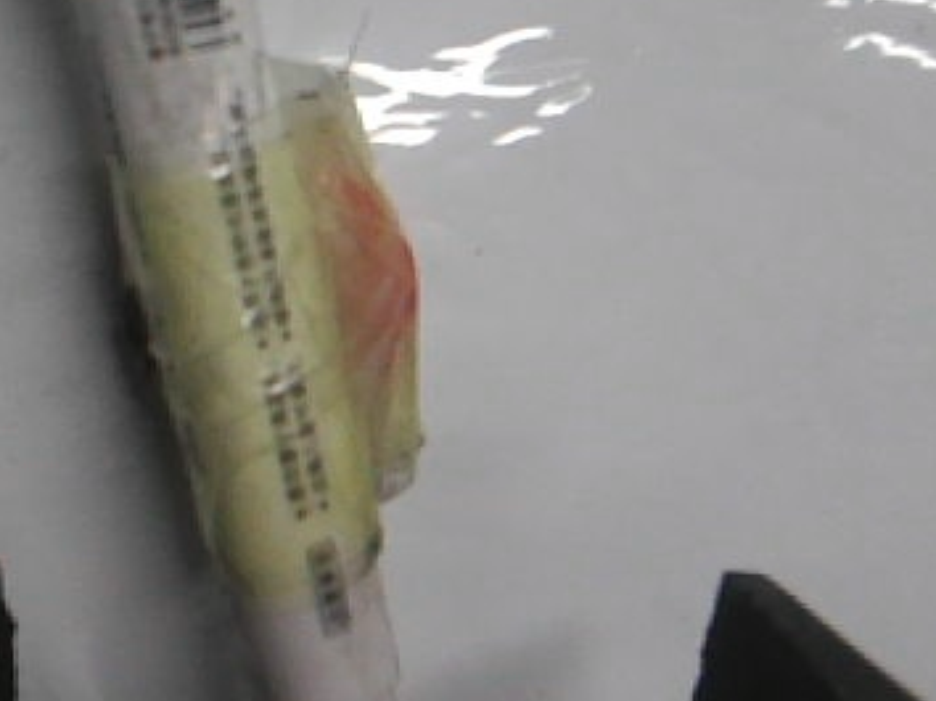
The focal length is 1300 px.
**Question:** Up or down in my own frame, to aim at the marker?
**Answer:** up

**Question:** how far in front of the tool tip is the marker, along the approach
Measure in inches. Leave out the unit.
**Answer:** 0.6

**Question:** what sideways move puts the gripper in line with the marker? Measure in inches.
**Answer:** left 0.3

